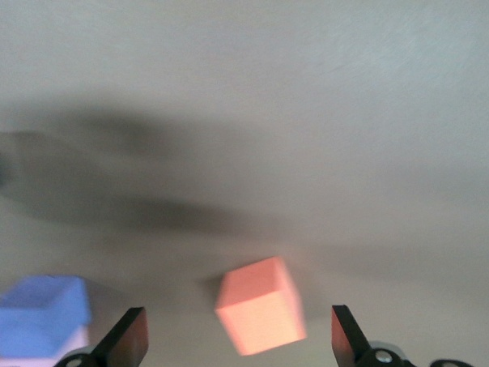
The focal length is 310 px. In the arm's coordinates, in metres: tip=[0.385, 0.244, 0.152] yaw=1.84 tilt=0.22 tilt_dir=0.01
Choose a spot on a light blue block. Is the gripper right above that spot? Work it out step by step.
Light blue block: at (45, 307)
Going straight down, the gripper lands at: (257, 205)
Offset right in the picture: about -0.196 m
Offset up in the picture: about -0.081 m
Picture right, in the arm's axes = (cos(yaw), sin(yaw)) = (cos(1.84), sin(1.84)) = (-0.266, 0.964)
Picture up, in the arm's axes = (-sin(yaw), cos(yaw)) = (-0.964, -0.266)
Move = offset right * picture right + offset up * picture up = -0.196 * (-0.266, 0.964) + (-0.081) * (-0.964, -0.266) = (0.130, -0.167) m
New position = tip + move = (0.385, 0.244) + (0.130, -0.167) = (0.515, 0.077) m
Distance to move = sqrt(0.130^2 + (-0.167)^2) = 0.212 m
Lined up (within 0.02 m)? 0.212 >= 0.02, so no
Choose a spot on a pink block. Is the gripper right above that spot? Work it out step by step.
Pink block: at (257, 305)
Going straight down, the gripper lands at: (257, 205)
Offset right in the picture: about 0.003 m
Offset up in the picture: about -0.071 m
Picture right, in the arm's axes = (cos(yaw), sin(yaw)) = (cos(1.84), sin(1.84)) = (-0.266, 0.964)
Picture up, in the arm's axes = (-sin(yaw), cos(yaw)) = (-0.964, -0.266)
Move = offset right * picture right + offset up * picture up = 0.003 * (-0.266, 0.964) + (-0.071) * (-0.964, -0.266) = (0.068, 0.022) m
New position = tip + move = (0.385, 0.244) + (0.068, 0.022) = (0.453, 0.266) m
Distance to move = sqrt(0.068^2 + 0.022^2) = 0.071 m
Lined up (within 0.02 m)? 0.071 >= 0.02, so no
